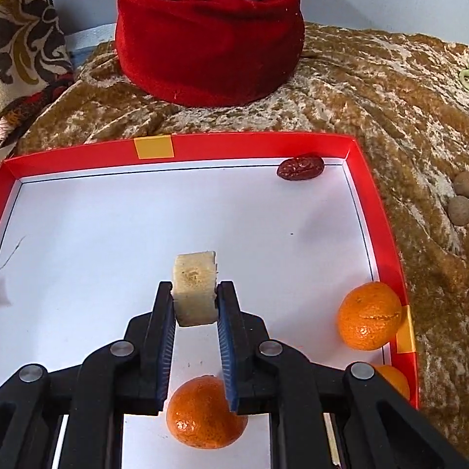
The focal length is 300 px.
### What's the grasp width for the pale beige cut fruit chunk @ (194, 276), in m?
approx. 0.016 meters

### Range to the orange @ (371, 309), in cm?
approx. 11.8 centimeters

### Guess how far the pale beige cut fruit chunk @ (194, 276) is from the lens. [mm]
approx. 111 millimeters

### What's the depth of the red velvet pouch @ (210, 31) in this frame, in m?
approx. 0.183 meters

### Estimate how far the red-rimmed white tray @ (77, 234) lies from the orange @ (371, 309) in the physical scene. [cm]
approx. 17.9 centimeters

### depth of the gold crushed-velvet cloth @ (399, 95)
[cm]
approx. 22.0 centimeters

